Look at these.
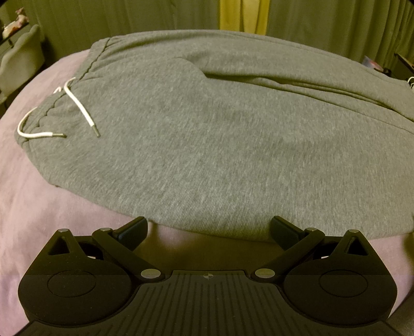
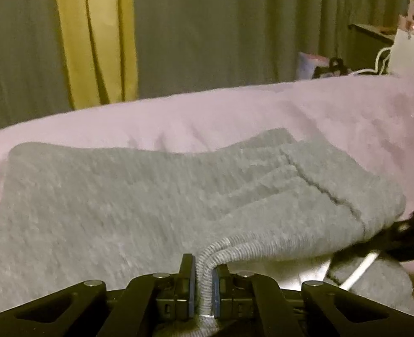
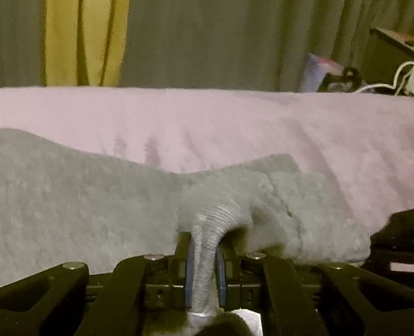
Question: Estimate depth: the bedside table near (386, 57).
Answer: 129.0 centimetres.

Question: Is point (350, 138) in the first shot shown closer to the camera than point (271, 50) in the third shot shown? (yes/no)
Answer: Yes.

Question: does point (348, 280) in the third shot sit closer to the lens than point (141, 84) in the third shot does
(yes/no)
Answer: Yes.

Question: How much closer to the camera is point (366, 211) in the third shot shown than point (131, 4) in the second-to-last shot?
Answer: 60.6 centimetres.

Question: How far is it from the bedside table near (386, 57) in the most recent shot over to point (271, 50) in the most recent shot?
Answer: 47.3 centimetres.

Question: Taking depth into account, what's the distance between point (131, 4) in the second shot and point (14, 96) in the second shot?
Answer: 55.2 centimetres.

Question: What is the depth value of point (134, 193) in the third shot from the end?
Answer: 16.7 centimetres.

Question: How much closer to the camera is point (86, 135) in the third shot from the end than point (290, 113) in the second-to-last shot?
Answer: 28.5 centimetres.

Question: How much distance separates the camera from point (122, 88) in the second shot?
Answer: 115.1 centimetres.

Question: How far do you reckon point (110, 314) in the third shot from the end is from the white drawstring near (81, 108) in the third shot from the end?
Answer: 27.2 centimetres.

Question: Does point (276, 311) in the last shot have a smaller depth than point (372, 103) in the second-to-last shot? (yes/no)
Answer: Yes.

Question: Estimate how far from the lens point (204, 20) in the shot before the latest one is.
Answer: 111.9 centimetres.

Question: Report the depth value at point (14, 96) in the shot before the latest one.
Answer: 100.2 centimetres.

